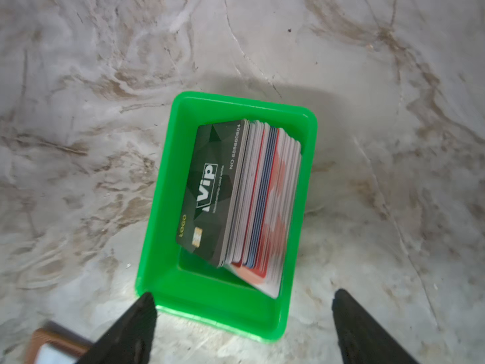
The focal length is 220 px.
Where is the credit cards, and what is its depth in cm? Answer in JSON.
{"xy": [241, 198], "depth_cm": 14.1}
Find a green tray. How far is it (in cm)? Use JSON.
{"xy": [158, 218], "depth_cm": 14.7}
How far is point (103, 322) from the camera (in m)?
0.184
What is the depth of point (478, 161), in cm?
15.8
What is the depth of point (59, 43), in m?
0.217
